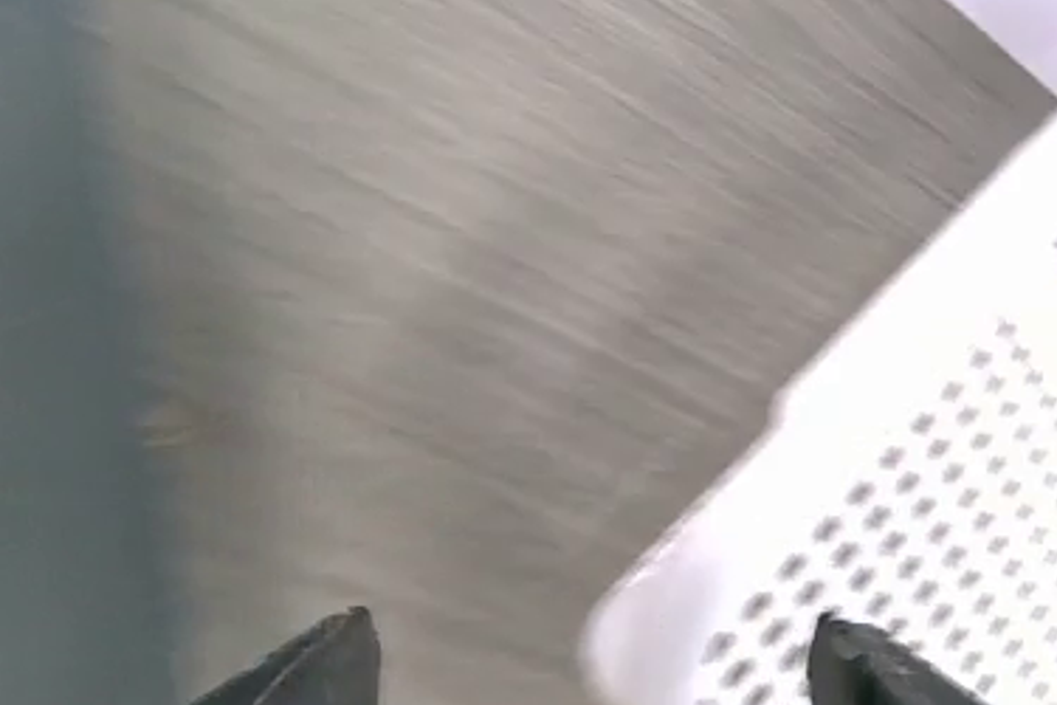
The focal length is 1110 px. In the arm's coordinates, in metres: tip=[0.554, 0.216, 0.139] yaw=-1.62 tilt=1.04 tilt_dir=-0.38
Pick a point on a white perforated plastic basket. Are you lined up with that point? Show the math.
White perforated plastic basket: pixel (987, 458)
Going straight down, the gripper lands at: (360, 627)
Gap right in the image ≈ 0.194 m
Gap up in the image ≈ 0.053 m
Image right, in the arm's axes = (cos(yaw), sin(yaw)) = (cos(-1.62), sin(-1.62)) = (-0.049, -0.999)
Image up, in the arm's axes = (-sin(yaw), cos(yaw)) = (0.999, -0.049)
Move = gap right × image right + gap up × image up = 0.194 × (-0.049, -0.999) + 0.053 × (0.999, -0.049) = (0.043, -0.196) m
New position = tip + move = (0.554, 0.216) + (0.043, -0.196) = (0.597, 0.020) m
Length of the move = √(0.043² + (-0.196)²) = 0.201 m
Lined up (within 0.02 m)? 0.201 ≥ 0.02, so no
